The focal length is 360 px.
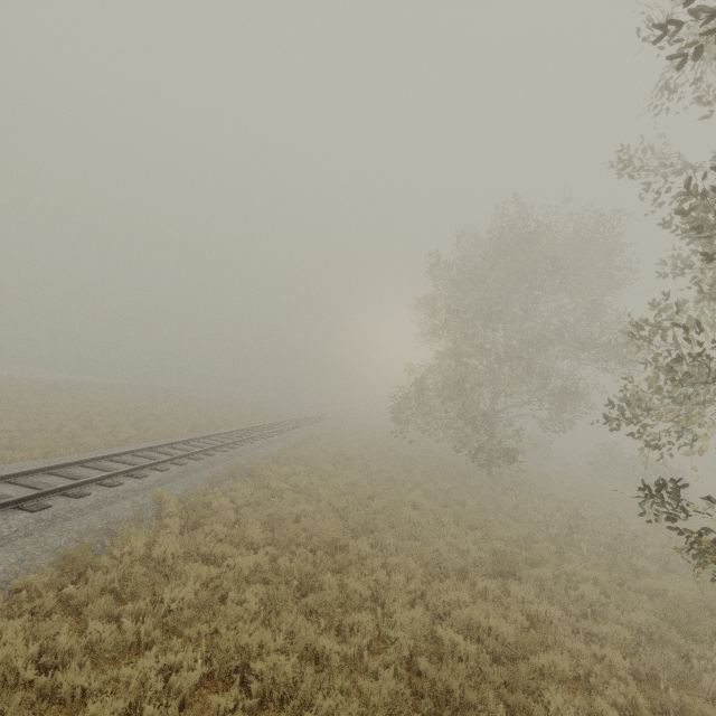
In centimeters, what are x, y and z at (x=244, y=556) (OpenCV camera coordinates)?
(-261, 456, 822)

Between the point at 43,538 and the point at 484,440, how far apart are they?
1841 centimetres

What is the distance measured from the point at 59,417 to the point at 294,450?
40.8ft

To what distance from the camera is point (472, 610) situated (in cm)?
677

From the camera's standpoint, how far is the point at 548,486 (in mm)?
23609

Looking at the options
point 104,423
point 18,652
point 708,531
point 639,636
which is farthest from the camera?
point 104,423

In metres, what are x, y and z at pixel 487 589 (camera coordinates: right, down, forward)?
(2.99, 5.35, 8.30)

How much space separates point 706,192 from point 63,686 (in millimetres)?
10448

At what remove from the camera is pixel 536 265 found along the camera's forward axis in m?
19.3

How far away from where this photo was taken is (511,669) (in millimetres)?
5711

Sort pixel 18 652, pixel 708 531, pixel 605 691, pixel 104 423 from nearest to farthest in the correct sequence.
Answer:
pixel 18 652, pixel 605 691, pixel 708 531, pixel 104 423

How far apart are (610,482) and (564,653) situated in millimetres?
31066

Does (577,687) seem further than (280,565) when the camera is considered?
No

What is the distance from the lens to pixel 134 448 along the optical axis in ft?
47.7

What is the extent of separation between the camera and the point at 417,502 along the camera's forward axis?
48.3 ft

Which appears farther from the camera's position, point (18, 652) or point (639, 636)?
point (639, 636)

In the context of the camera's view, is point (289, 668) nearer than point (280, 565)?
Yes

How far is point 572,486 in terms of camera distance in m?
24.4

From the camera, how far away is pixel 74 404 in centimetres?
2433
